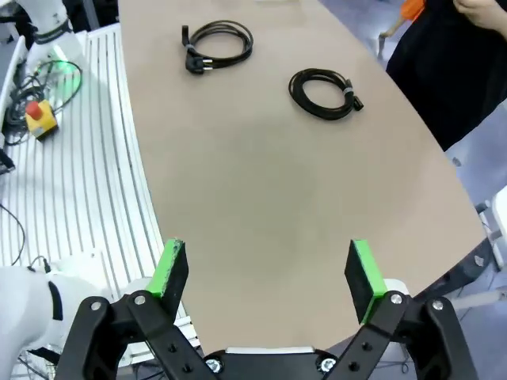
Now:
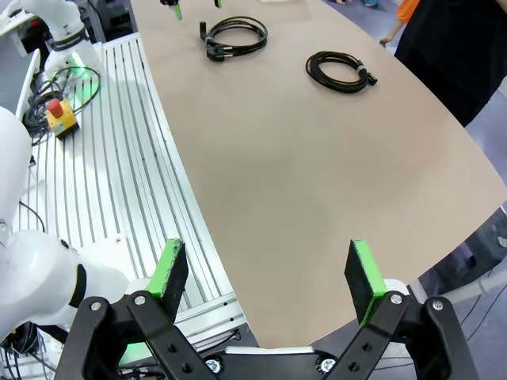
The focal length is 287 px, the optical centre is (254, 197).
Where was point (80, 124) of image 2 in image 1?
[60, 125]
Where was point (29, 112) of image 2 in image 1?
[11, 108]
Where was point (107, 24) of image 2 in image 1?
[101, 1]
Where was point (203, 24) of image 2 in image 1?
[185, 28]
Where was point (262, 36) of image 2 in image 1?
[247, 44]
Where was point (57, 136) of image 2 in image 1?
[37, 138]
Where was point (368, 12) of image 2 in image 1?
[373, 3]
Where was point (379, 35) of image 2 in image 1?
[379, 28]
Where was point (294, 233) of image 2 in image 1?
[254, 276]
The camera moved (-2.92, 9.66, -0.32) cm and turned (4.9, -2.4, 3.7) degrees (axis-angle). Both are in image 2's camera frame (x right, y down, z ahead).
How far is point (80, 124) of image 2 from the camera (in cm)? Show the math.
In image 1: (60, 125)
Lens distortion: too large to triangulate
Depth by eye ≈ 67.8 cm
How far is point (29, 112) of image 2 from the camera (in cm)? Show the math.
In image 1: (11, 108)
Lens distortion: too large to triangulate
Depth by eye ≈ 67.7 cm
